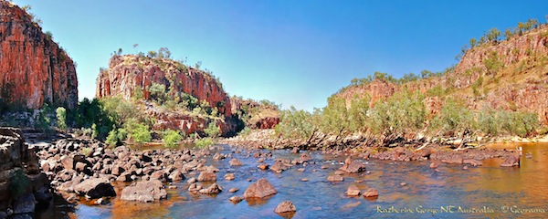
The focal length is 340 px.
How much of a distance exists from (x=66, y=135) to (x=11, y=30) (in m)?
30.1

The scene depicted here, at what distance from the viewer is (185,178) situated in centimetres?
2655

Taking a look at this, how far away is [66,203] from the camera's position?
17812 millimetres

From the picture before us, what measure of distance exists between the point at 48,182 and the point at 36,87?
67257 millimetres

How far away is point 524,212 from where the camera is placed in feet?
50.3

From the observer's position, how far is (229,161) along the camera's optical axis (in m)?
41.5

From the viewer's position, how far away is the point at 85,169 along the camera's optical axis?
81.4ft

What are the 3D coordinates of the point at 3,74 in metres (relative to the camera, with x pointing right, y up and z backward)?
(-54.40, 7.06, -68.19)

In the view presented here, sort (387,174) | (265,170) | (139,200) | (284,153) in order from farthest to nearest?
1. (284,153)
2. (265,170)
3. (387,174)
4. (139,200)

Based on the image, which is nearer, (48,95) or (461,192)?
(461,192)

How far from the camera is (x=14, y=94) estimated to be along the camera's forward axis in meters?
68.4

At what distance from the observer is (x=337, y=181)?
24.6 m

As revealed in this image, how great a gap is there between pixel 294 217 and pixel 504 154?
33.0 metres

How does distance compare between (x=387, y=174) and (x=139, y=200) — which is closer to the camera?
(x=139, y=200)

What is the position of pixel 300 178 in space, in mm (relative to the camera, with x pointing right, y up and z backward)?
(2137, -5469, -26922)

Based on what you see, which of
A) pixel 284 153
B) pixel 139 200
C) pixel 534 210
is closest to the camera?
pixel 534 210

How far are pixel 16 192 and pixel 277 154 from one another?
3946cm

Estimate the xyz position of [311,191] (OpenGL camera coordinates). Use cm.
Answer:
(243, -525, -2178)

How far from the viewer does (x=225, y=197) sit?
19906 millimetres

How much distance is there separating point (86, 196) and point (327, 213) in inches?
531

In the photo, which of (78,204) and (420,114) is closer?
(78,204)

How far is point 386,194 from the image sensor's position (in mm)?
19875

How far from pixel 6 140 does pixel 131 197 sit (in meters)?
6.53
